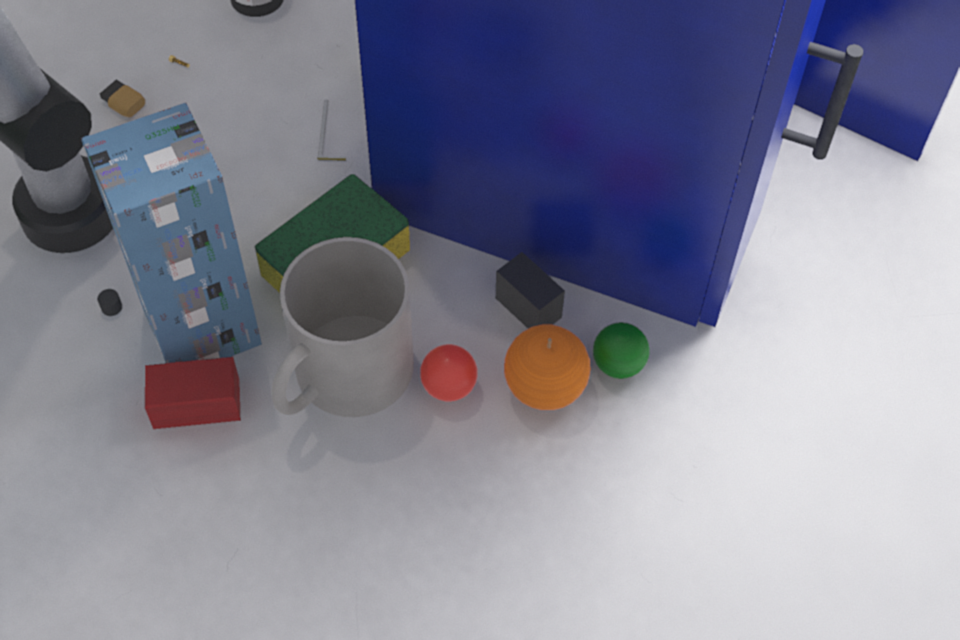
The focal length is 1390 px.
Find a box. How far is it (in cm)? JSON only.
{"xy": [176, 234], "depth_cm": 91.9}
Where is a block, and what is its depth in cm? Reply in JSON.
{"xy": [192, 393], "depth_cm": 100.8}
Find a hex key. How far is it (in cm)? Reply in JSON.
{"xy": [322, 137], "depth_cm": 117.7}
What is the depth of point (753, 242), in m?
1.13
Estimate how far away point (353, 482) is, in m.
1.01
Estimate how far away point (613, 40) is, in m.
0.87
